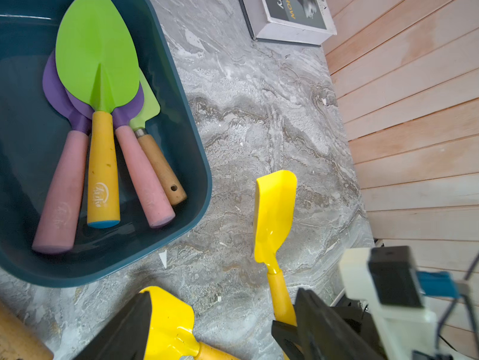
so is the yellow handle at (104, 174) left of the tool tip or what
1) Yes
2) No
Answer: 1
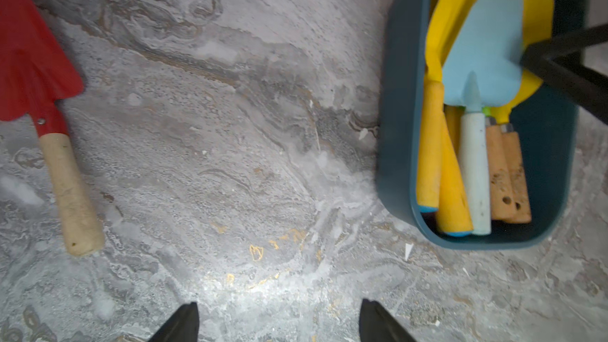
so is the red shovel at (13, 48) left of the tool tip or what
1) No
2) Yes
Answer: 2
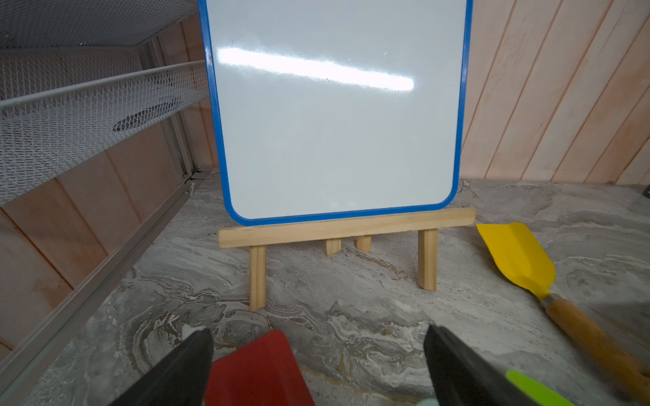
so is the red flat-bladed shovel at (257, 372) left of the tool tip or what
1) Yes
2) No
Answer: 1
